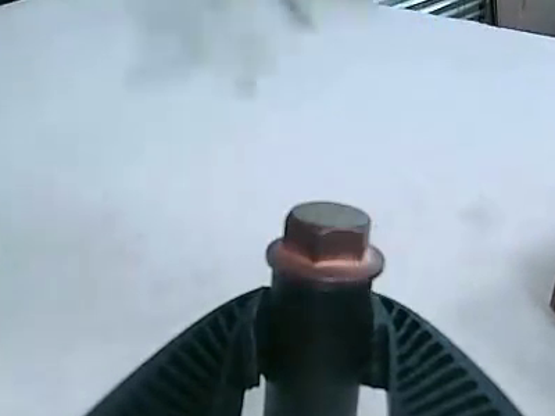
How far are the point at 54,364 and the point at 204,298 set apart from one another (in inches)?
2.02

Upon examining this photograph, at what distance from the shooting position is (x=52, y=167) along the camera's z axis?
1.014 feet

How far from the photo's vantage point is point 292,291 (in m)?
0.12

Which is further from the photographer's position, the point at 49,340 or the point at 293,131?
the point at 293,131

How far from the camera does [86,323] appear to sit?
0.718ft

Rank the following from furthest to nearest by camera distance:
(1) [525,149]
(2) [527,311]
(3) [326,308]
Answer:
(1) [525,149] → (2) [527,311] → (3) [326,308]

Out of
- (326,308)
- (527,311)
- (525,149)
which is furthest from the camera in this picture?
(525,149)

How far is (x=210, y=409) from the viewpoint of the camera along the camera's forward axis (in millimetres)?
98

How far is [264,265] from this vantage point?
239mm

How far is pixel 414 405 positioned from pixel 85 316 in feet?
0.51

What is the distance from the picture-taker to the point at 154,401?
99mm

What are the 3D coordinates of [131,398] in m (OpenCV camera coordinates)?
(-0.022, 0.029, 0.099)

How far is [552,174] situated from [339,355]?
0.20 meters

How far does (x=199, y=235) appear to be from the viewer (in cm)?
25.6

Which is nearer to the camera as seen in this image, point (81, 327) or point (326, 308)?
point (326, 308)

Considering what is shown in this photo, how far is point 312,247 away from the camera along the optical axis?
0.375 feet

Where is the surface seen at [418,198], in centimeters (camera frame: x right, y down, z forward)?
(6.2, -0.4, 27.0)

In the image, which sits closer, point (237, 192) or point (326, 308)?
point (326, 308)

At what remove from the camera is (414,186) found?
0.28m

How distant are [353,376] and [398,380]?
0.070 ft

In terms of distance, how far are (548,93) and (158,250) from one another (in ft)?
0.79

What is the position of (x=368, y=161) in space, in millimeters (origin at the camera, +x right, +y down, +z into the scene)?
(44, -22, 298)

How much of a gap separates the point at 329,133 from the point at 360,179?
4.7 centimetres
